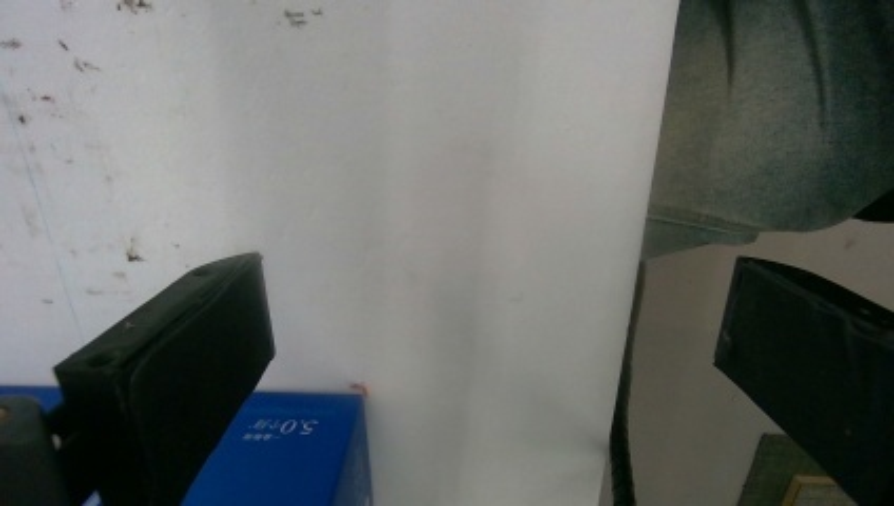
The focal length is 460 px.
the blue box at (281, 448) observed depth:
22.0 cm
